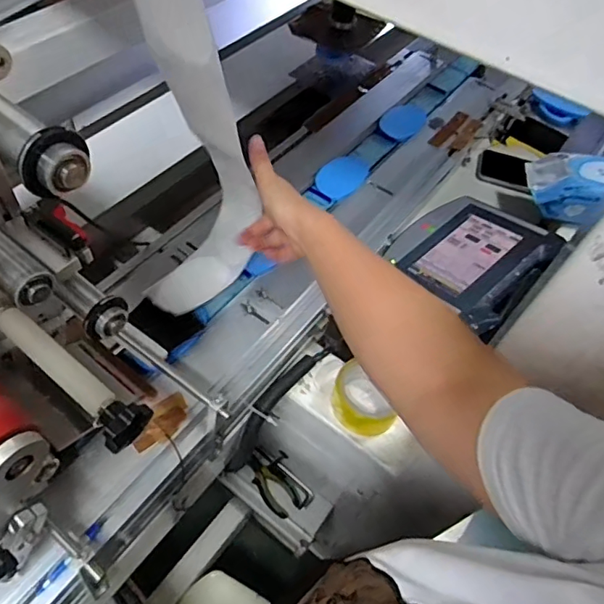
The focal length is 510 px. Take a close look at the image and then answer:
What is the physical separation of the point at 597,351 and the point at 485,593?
185 mm

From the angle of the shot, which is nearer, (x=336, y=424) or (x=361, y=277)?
(x=361, y=277)

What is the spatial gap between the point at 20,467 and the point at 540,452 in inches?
14.48

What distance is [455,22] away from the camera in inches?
10.79

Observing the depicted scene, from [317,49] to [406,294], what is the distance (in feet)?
2.438

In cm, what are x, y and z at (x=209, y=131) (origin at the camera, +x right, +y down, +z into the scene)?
(-8.7, -15.9, 47.7)

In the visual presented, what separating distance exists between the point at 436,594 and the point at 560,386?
0.651 feet

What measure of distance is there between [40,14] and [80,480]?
931 mm

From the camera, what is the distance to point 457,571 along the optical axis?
259 mm

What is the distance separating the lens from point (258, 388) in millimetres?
672

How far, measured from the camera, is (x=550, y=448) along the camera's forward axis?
279 millimetres

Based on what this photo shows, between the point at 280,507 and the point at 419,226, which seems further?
the point at 280,507

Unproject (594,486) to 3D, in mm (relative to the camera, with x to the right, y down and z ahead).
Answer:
(141, 89, 249)

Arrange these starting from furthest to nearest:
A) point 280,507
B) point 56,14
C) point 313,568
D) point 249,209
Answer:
point 313,568 > point 56,14 > point 280,507 > point 249,209

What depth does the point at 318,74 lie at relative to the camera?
3.374 feet

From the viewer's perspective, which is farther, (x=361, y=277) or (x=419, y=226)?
(x=419, y=226)

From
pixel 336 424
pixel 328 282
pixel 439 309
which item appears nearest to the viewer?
pixel 439 309

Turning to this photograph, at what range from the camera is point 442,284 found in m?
0.712

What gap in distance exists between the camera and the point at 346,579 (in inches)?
11.20

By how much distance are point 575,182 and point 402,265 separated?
0.299 meters

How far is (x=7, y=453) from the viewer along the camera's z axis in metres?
0.372

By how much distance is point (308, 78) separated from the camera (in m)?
1.032

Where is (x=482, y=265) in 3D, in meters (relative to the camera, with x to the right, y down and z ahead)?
(0.250, -0.051, 0.719)
